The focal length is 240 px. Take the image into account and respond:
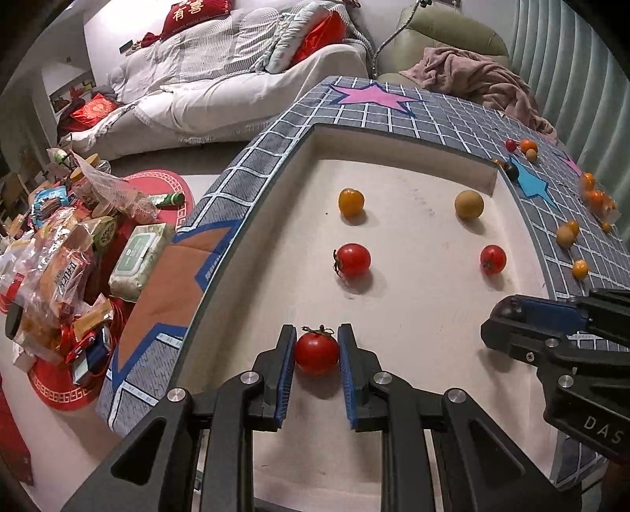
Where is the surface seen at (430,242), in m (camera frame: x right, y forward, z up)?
(0.085, 0.167, 0.020)

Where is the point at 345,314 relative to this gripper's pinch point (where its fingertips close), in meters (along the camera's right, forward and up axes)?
(0.016, 0.007, 0.009)

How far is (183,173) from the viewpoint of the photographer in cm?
118.2

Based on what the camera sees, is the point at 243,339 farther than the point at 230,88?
No

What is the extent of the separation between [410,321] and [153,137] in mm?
1649

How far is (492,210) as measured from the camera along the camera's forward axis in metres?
0.193

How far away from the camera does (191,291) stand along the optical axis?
0.488ft

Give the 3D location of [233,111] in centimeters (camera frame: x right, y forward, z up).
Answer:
(-38.7, 90.1, 73.0)

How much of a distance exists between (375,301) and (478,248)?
0.337 feet

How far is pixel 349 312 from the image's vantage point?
0.453 feet

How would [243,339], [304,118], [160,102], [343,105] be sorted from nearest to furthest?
[243,339]
[304,118]
[343,105]
[160,102]

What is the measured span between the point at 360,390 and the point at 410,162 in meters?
0.227

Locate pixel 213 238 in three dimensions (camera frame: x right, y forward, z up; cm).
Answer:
(-7.9, 17.3, 2.4)

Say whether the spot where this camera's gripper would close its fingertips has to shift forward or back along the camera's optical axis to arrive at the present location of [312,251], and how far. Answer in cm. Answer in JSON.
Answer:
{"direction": "forward", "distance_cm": 3.3}

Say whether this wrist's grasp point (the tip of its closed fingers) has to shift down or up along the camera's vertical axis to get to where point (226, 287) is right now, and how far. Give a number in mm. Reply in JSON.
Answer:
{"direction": "up", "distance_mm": 25}

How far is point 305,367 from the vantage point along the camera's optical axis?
0.107 meters

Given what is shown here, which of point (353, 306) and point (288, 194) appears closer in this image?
point (353, 306)

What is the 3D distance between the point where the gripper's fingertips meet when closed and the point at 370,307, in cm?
3.5

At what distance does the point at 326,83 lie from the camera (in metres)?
0.431

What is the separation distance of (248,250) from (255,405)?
0.312 feet

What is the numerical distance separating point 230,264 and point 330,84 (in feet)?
1.683

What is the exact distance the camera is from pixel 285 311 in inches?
5.50

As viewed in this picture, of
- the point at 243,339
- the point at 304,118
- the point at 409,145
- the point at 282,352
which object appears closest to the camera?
the point at 282,352

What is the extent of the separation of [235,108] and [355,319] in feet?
3.744

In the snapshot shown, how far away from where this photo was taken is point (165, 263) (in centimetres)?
15.9

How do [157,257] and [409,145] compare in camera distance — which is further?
[157,257]

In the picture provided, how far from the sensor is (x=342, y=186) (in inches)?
8.04
